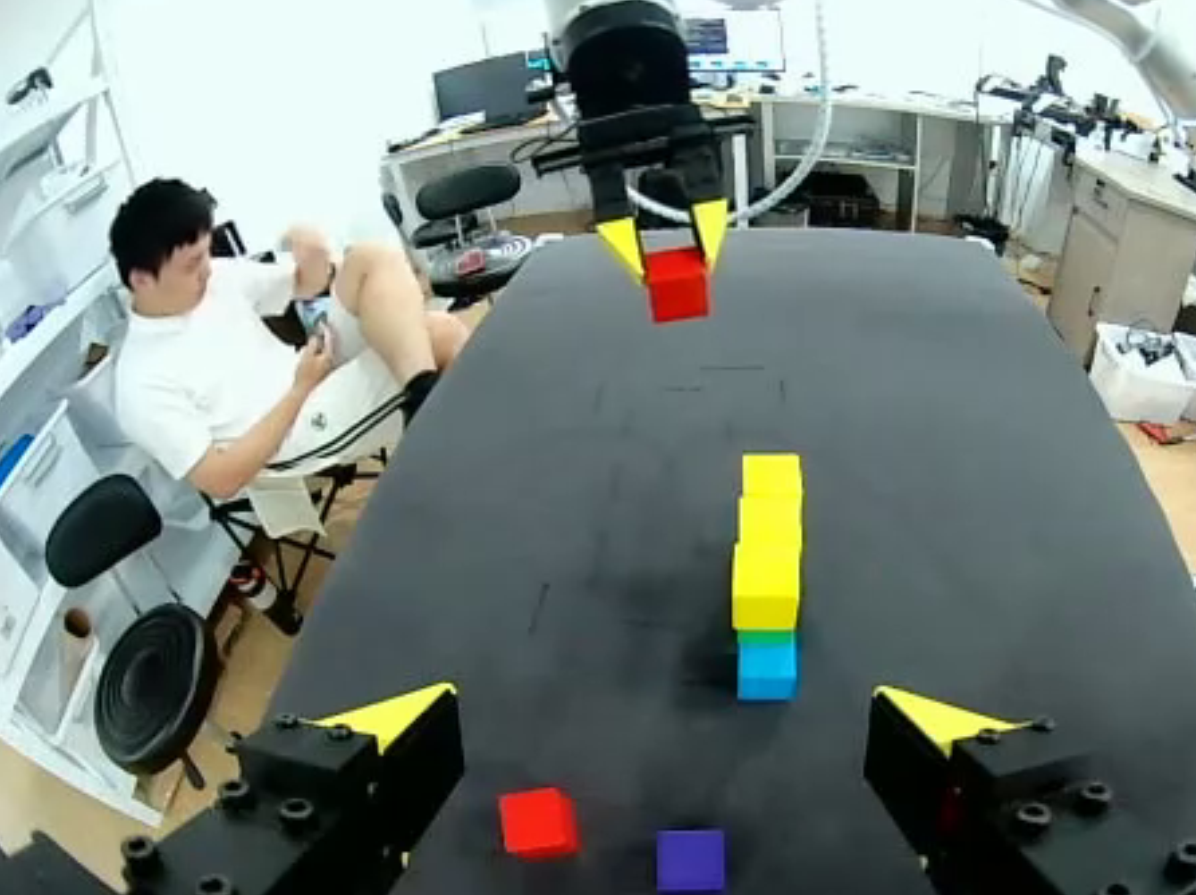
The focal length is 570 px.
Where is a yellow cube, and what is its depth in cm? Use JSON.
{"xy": [762, 569], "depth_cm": 25.4}
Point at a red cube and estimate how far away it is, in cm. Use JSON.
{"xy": [537, 818], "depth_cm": 23.5}
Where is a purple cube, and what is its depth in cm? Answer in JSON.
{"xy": [693, 853], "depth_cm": 21.8}
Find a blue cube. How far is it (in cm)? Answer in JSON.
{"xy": [762, 652], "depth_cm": 28.4}
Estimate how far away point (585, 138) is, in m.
0.29
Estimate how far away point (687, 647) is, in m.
0.33
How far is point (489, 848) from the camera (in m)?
0.25
